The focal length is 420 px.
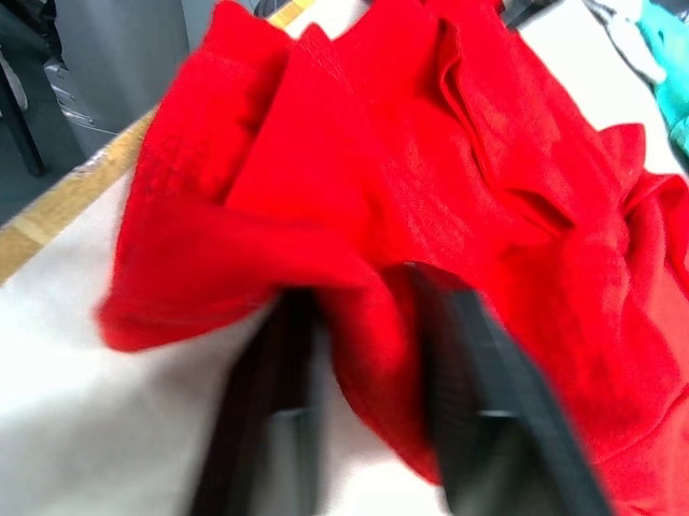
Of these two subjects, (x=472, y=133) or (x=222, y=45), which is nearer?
(x=222, y=45)

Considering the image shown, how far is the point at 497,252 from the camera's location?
5.36 inches

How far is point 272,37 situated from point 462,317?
88mm

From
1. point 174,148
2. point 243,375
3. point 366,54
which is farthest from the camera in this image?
point 366,54

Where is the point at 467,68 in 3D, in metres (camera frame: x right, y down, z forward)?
(0.044, -0.067, 0.150)

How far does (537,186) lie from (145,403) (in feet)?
0.440

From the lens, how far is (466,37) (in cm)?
15.8

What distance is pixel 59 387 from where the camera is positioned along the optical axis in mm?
76

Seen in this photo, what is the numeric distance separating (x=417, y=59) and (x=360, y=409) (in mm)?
116

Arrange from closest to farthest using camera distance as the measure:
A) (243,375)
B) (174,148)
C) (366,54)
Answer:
1. (243,375)
2. (174,148)
3. (366,54)

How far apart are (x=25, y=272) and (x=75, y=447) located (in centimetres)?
3.4

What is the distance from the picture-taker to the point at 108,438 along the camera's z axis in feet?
0.250

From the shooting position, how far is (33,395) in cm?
7.4

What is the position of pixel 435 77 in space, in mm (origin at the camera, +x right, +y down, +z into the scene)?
(31, -62, 145)

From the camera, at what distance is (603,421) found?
9.3 centimetres

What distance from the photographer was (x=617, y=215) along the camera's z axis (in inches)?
6.70

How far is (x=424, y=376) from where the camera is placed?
0.235 feet

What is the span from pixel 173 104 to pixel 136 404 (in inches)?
2.49

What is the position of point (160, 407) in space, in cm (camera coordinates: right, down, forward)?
(-3.6, 3.0, 8.1)

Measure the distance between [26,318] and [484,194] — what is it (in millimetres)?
125

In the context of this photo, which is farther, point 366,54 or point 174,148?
point 366,54

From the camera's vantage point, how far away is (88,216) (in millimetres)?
89

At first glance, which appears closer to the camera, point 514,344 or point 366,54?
point 514,344
